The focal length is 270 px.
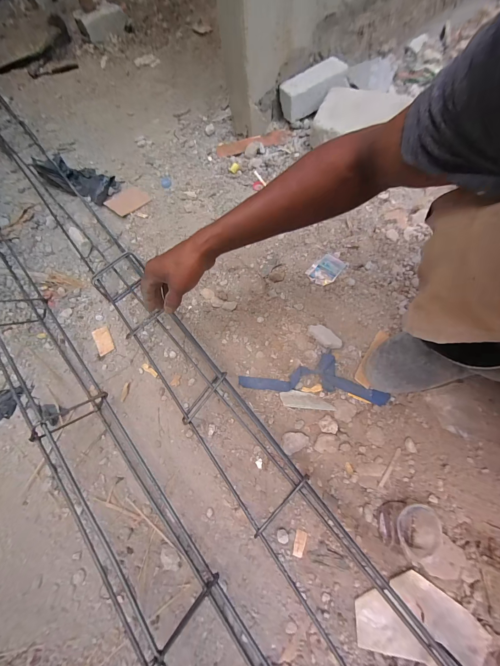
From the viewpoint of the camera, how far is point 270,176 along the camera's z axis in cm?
79.0

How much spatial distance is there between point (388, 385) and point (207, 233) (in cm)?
39.9

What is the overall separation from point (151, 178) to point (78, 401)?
0.68 metres

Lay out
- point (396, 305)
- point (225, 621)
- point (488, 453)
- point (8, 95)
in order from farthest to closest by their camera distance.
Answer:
point (8, 95), point (396, 305), point (488, 453), point (225, 621)

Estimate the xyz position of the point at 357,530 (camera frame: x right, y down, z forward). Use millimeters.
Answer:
(171, 315, 429)

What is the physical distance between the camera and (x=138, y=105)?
1019 millimetres

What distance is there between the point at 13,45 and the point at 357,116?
66.54 inches

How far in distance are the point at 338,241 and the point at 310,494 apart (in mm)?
548

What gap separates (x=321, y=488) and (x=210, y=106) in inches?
48.71

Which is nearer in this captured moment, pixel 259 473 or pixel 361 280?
pixel 259 473

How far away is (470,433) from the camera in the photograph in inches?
17.97

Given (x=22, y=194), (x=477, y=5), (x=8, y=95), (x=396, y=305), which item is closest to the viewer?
(x=396, y=305)

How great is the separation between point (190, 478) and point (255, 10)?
1000 millimetres

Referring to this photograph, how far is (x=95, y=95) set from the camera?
1041 millimetres

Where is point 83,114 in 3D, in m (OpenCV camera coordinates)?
(-0.615, -0.811, 0.997)

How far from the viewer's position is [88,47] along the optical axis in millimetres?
1169

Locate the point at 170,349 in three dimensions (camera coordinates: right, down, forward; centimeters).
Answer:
(-17.2, 3.5, 58.3)

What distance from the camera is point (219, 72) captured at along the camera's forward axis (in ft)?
3.46

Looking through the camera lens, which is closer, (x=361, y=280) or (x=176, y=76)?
(x=361, y=280)

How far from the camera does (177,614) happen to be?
40.3 centimetres

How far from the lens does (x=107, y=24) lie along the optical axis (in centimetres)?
117.8

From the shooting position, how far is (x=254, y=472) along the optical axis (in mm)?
478

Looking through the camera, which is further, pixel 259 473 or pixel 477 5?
pixel 477 5
